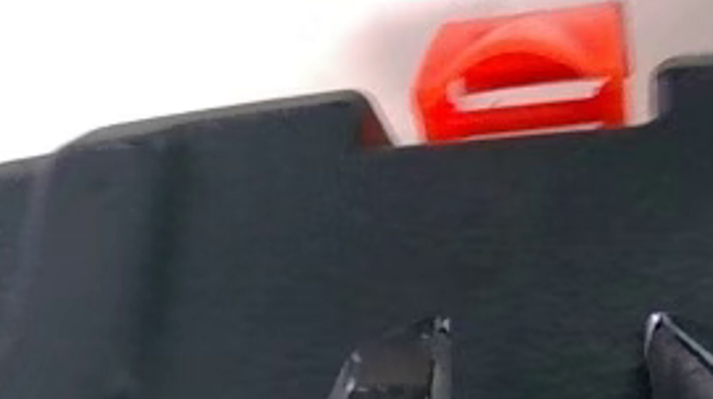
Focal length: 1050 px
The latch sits 13.0 cm from the camera.
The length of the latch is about 2.8 cm.
